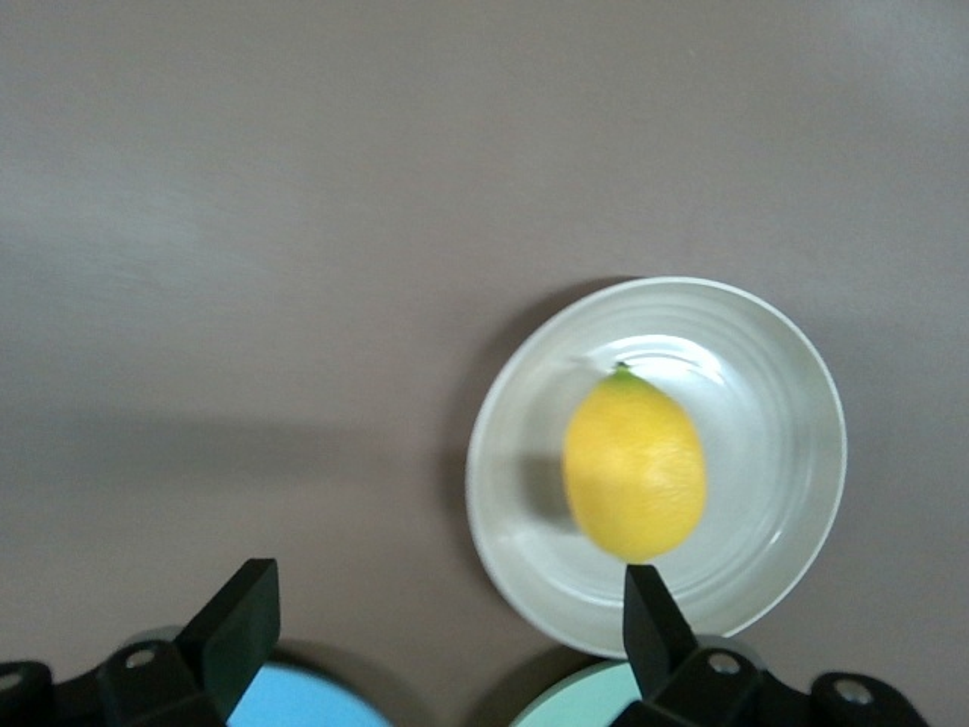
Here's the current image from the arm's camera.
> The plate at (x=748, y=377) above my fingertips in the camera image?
Yes.
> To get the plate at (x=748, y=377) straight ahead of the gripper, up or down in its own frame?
You'd move up.
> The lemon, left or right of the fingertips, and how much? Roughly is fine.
7 cm right, approximately.
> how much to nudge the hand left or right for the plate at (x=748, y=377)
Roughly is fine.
It comes to 14 cm right.
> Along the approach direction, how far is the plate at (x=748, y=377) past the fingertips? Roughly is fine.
About 14 cm.
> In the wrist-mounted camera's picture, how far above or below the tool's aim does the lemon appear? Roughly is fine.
Go 1 cm up.
